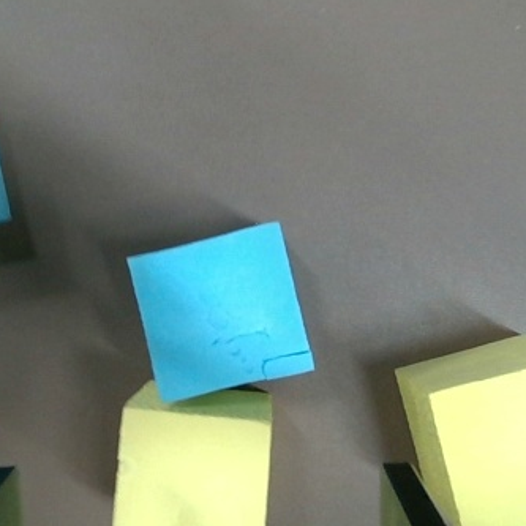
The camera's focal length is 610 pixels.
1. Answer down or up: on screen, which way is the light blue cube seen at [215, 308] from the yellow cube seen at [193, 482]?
Up.
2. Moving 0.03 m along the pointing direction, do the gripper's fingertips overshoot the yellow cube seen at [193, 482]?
No.
